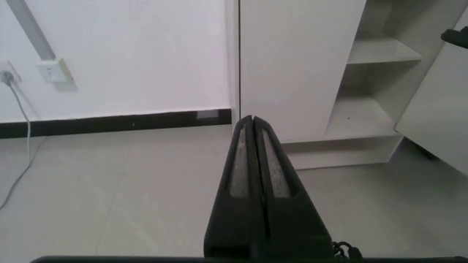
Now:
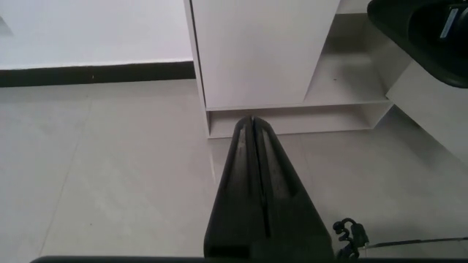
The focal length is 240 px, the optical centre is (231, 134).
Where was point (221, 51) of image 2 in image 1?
[260, 94]
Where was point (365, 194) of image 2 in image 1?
[393, 220]
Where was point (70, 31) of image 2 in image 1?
[123, 86]
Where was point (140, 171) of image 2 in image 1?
[179, 205]
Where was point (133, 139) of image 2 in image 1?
[171, 176]
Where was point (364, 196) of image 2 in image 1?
[392, 222]
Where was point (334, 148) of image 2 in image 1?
[356, 180]
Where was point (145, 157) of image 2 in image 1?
[183, 192]
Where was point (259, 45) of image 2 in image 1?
[290, 88]
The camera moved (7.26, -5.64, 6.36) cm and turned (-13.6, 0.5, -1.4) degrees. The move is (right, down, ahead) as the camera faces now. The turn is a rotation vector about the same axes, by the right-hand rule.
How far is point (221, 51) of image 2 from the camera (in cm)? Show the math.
Match in image 1: (260, 94)
Lens distortion: small
Without the rotation = (260, 94) rotated by (13.6, -0.5, 1.4) degrees = (262, 33)
Parallax in x = 262 - 221 = 41 px
Pixels from centre = 262 - 231 = 31 px
Depth = (focal length * move right - pixels from centre * move ahead) / parallax = (240 * 7.26 - 31 * 6.36) / 41 = (1742.4 - 197.16) / 41 = 1545.24 / 41 = 37.7 cm
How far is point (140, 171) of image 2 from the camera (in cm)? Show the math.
Match in image 1: (179, 205)
Lens distortion: small
Without the rotation = (179, 205) rotated by (13.6, -0.5, 1.4) degrees = (178, 145)
Parallax in x = 178 - 140 = 38 px
Pixels from centre = 178 - 231 = -53 px
Depth = (focal length * move right - pixels from centre * move ahead) / parallax = (240 * 7.26 - (-53) * 6.36) / 38 = (1742.4 - (-337.08)) / 38 = 2079.48 / 38 = 54.7 cm
